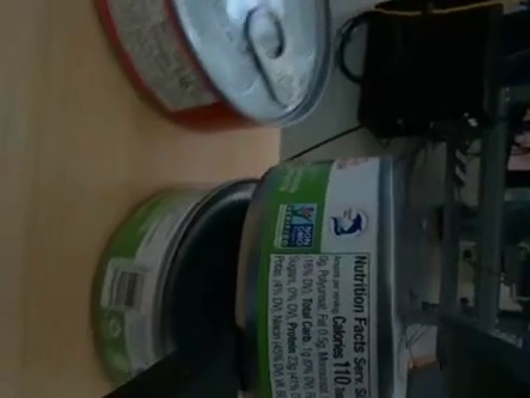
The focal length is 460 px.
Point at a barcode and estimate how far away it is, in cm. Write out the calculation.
Position in the image: (127, 280)
Edge pixels: (123, 310), (128, 271)
Size in pixels = sqrt((128 - 123)**2 + (310 - 271)**2) = 39 px
Real size ~ 1.1 cm
Distance = focal length * real size / size in pixels = 460 * 1.1 / 39 = 13.0 cm
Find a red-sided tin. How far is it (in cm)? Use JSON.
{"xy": [227, 58], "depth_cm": 13.5}
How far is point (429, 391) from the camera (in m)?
2.997
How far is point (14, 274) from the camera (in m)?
0.122
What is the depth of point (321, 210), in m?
0.103
